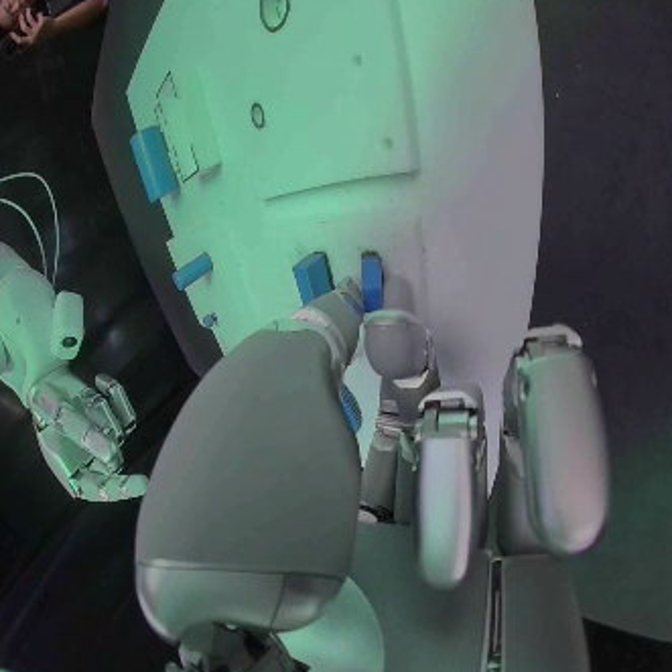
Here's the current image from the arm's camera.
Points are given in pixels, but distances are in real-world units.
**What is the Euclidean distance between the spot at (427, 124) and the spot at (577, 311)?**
88 millimetres

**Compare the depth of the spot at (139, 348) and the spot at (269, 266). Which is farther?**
the spot at (139, 348)

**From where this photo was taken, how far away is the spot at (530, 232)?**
87 millimetres

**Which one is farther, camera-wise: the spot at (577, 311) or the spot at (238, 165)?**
the spot at (238, 165)

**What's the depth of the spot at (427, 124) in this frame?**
93 millimetres

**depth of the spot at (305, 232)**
156 millimetres

